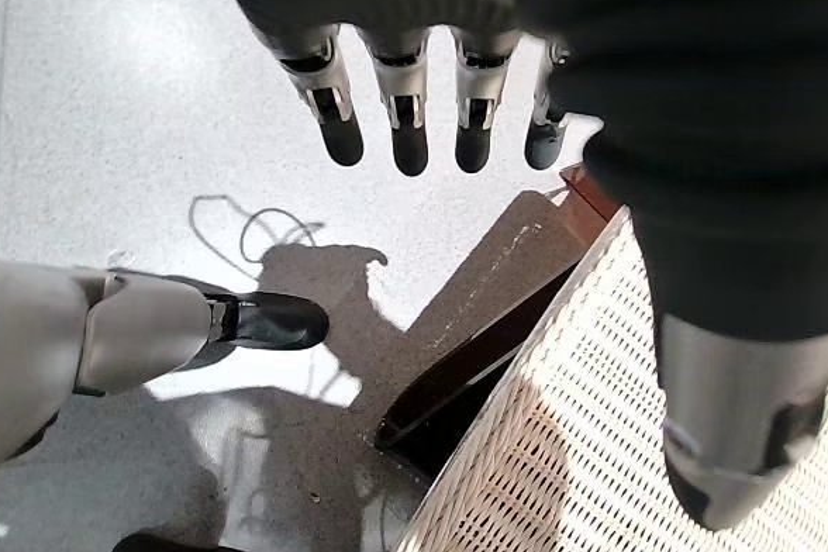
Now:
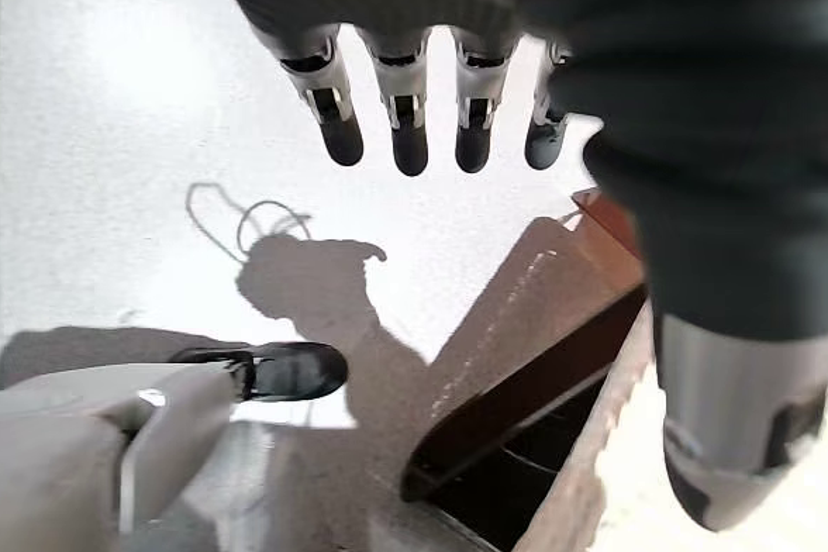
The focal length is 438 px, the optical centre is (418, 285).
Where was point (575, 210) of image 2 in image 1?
[562, 186]
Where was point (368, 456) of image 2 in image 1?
[345, 409]
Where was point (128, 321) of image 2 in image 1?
[117, 261]
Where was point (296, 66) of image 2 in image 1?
on the gripper
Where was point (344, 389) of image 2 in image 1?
[325, 343]
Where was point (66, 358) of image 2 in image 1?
hidden
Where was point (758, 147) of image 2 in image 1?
on the gripper
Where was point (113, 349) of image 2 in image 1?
hidden
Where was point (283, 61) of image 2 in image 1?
on the gripper
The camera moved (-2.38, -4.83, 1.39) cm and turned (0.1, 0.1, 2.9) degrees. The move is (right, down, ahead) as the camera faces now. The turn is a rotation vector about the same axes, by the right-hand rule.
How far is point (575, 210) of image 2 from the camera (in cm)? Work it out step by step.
Same point in image 1: (562, 186)
Lens distortion: small
With the camera's turn undone = (562, 186) rotated by (-0.1, -0.1, -2.9) degrees = (556, 180)
Shift in y = 180 − 210 = -30 px
Pixels from centre = 180 − 285 = -105 px
Depth = (focal length × move down − pixels from centre × move ahead) / shift = (438 × (-4.83) − (-105) × 1.39) / (-30) = (-2115.54 − (-145.95)) / (-30) = -1969.59 / (-30) = 65.7 cm
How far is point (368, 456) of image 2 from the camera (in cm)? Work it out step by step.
Same point in image 1: (345, 409)
Lens distortion: small
With the camera's turn undone = (345, 409) rotated by (-0.1, -0.1, -2.9) degrees = (351, 413)
Shift in y = 413 − 456 = -43 px
Pixels from centre = 413 − 285 = 128 px
Depth = (focal length × move down − pixels from centre × move ahead) / shift = (438 × (-4.83) − 128 × 1.39) / (-43) = (-2115.54 − 177.92) / (-43) = -2293.46 / (-43) = 53.3 cm
